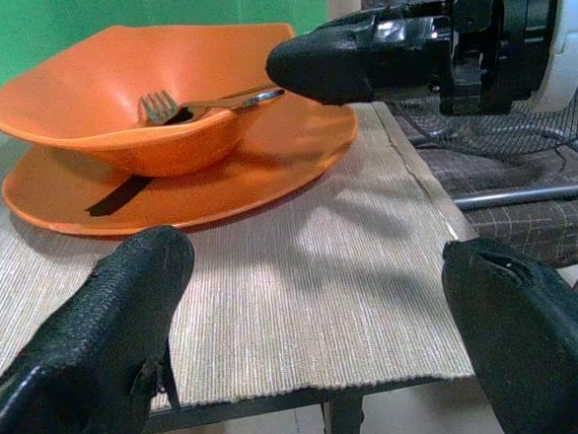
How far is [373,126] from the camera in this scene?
10.70 inches

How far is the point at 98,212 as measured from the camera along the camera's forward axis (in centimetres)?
21.3

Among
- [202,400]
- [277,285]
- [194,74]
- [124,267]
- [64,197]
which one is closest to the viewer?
[124,267]

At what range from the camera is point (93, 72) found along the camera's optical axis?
27.5cm

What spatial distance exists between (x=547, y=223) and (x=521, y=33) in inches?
20.77

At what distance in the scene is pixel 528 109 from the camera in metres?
0.149

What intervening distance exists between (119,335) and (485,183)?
2.075ft

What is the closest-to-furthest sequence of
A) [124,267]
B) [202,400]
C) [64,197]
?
[124,267], [202,400], [64,197]

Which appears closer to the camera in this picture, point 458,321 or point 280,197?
point 458,321

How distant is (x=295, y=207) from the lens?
0.705ft

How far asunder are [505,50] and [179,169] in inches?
6.41

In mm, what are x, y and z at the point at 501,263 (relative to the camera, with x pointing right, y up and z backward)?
(43, -9, -81)

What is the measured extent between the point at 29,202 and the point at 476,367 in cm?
21.8

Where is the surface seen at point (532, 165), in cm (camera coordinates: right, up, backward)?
(37.7, 8.0, -62.4)

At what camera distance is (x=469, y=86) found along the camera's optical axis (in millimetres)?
140

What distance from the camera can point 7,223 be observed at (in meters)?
0.225

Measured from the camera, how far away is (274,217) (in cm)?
21.0

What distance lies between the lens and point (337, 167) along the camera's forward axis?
23.9cm

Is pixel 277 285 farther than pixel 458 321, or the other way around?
pixel 277 285

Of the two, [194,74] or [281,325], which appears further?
[194,74]

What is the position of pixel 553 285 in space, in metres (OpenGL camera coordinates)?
(0.047, -0.012, -0.072)

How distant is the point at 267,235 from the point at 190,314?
0.055m

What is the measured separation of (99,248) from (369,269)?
5.29 inches
